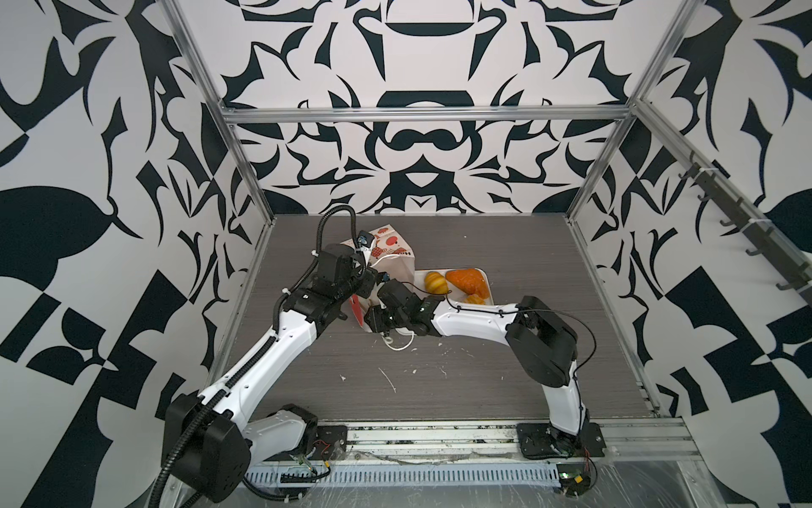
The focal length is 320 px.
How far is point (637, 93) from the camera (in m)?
0.899
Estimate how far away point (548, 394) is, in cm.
58.9
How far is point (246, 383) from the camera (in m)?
0.440
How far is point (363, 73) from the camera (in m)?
0.880
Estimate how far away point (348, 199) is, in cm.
122.2
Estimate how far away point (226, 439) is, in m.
0.381
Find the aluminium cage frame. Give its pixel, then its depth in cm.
(636, 112), 90.2 cm
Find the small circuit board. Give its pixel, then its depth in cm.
(572, 476), 71.5 cm
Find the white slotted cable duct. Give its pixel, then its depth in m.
(518, 475), 0.713 m
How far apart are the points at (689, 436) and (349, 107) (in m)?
1.225
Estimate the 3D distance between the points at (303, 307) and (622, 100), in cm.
104.3
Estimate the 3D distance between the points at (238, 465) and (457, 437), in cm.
50.5
